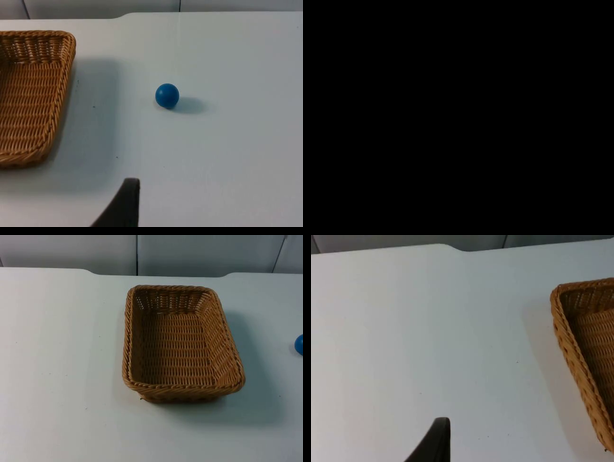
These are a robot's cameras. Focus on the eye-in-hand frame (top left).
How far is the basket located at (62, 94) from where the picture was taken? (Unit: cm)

48.1 cm

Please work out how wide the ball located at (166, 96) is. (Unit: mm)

43 mm

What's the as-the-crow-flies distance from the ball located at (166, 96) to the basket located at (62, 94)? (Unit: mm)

175 mm

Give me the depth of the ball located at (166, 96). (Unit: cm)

49.3 cm

